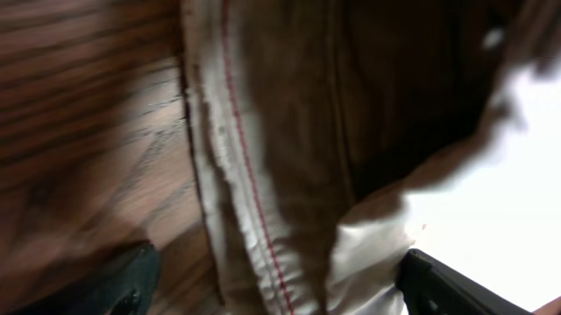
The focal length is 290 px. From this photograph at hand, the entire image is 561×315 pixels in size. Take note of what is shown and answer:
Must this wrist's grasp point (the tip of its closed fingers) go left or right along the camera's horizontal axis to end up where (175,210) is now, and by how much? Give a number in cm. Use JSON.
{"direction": "left", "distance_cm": 3.5}

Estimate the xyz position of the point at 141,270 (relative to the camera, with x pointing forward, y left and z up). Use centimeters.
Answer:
(8.4, 4.2, -3.4)

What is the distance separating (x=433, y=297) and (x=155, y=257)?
85 mm

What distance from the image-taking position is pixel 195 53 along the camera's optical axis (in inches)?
3.31

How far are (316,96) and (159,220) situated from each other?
0.225 ft

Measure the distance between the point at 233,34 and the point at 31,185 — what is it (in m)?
0.070

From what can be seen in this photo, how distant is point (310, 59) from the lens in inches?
3.80

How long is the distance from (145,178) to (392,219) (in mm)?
78

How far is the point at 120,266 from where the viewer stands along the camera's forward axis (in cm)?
7.5

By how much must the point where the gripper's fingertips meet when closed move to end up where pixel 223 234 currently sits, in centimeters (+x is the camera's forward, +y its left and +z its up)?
(1.1, 2.1, 0.5)

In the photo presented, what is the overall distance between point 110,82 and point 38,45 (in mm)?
17

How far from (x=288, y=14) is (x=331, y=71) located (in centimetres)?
2.4

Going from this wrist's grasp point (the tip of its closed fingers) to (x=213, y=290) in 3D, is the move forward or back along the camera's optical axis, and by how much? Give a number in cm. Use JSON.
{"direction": "forward", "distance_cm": 2.0}

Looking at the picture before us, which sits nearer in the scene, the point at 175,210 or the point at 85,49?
the point at 85,49

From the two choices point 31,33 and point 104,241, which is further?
point 104,241

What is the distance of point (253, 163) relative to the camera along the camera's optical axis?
3.87 inches

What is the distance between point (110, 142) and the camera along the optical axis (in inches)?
3.23

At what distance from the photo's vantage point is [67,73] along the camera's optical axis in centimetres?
7.3

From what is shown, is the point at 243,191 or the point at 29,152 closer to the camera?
the point at 29,152

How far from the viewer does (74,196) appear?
8.2cm

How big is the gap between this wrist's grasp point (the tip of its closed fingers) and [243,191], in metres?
0.026

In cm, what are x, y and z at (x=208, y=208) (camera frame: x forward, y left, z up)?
(10.1, 2.6, -1.8)

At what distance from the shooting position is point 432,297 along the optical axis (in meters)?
0.077

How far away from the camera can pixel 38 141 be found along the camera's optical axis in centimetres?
7.4

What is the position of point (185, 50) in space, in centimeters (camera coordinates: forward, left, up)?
(8.4, 2.8, 3.2)
